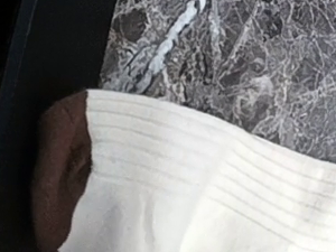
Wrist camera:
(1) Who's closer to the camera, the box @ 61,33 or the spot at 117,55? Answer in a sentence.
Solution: Out of the box @ 61,33 and the spot at 117,55, closest to the camera is the box @ 61,33.
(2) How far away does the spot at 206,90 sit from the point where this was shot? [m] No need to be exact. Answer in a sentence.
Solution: The spot at 206,90 appears at a camera distance of 0.17 metres.
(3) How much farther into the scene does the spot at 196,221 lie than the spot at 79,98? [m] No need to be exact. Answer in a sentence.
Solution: Relative to the spot at 79,98, the spot at 196,221 is further back by 0.03 metres.
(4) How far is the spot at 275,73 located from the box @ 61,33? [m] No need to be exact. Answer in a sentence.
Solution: The Euclidean distance from the spot at 275,73 to the box @ 61,33 measures 0.10 metres.
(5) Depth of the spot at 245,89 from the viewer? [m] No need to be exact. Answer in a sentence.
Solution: The distance between the camera and the spot at 245,89 comes out to 0.17 metres.
